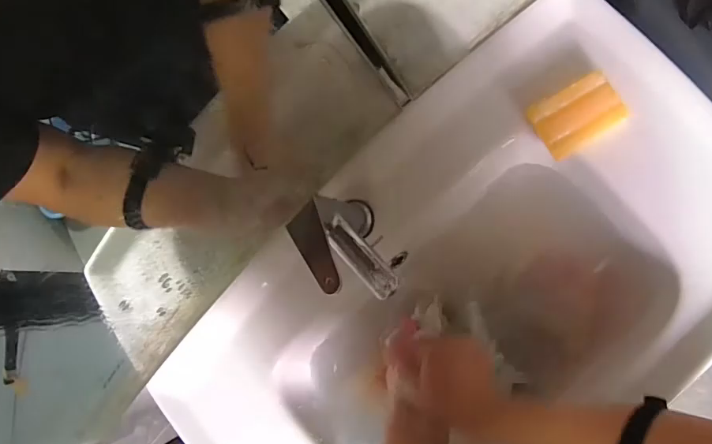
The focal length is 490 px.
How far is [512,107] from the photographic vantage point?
0.544 metres

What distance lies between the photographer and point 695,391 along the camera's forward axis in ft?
3.456

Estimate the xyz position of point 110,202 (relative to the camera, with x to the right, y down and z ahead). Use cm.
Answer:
(-27.5, -2.2, 48.9)

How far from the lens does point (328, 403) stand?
630 mm

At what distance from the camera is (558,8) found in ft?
1.681

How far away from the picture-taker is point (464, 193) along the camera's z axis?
57.9 centimetres

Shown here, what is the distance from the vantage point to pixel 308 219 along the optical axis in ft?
1.390

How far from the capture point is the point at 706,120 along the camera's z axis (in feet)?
1.439

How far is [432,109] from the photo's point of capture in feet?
1.845

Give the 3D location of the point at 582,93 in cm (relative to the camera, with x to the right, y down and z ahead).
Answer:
(25.0, -14.9, 49.0)

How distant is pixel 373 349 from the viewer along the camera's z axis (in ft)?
2.074
